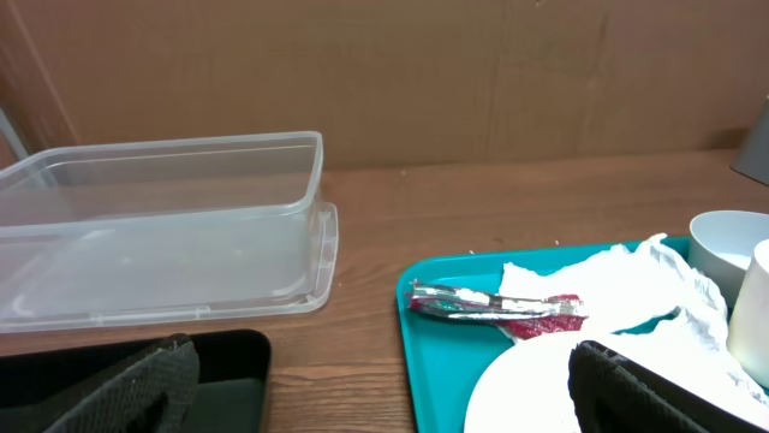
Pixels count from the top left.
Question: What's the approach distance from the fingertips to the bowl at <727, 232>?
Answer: 25.1 cm

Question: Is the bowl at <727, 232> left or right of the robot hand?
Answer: right

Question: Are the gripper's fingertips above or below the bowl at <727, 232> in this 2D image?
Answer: below

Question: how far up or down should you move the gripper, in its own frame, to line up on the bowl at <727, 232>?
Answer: down by 10.1 cm

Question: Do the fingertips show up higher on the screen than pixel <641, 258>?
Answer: no

